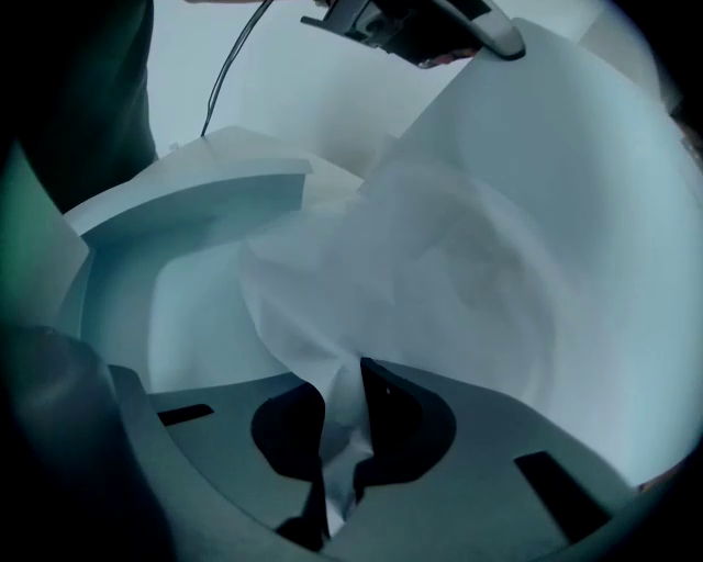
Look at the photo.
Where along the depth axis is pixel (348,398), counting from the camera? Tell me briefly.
Pixel (348,398) has a depth from the camera of 93mm.
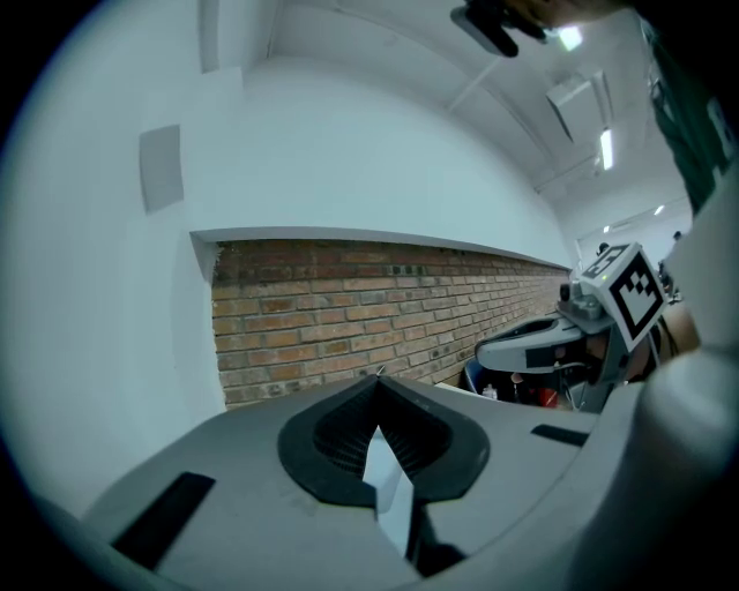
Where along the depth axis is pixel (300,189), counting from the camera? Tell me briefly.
Pixel (300,189) has a depth from the camera of 502mm.
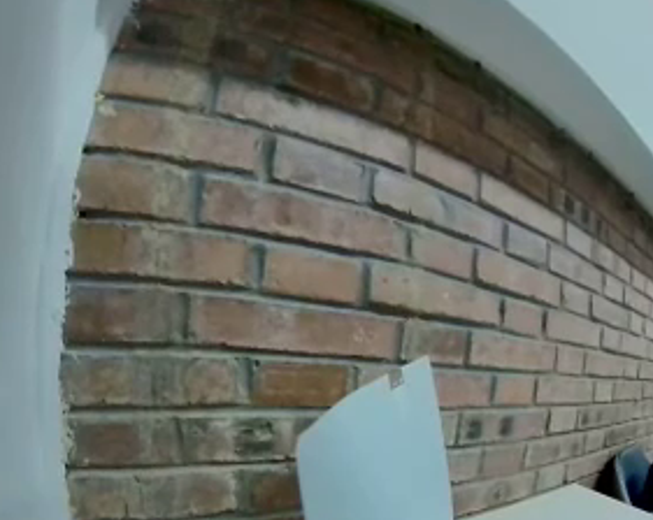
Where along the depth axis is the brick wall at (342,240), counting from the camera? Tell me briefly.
The brick wall at (342,240) has a depth from the camera of 392mm.
